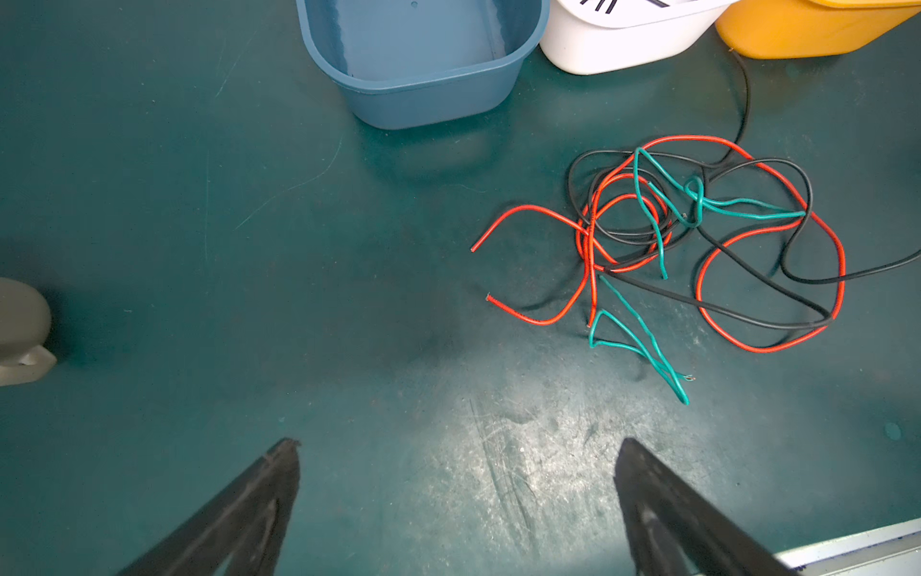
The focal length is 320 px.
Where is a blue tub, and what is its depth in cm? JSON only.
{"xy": [420, 61], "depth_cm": 27.5}
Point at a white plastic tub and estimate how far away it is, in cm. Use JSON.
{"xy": [602, 34], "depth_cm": 22.7}
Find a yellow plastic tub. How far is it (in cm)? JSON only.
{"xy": [769, 29], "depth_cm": 25.2}
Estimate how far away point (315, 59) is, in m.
0.203
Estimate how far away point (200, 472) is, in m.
0.225
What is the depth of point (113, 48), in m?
0.275
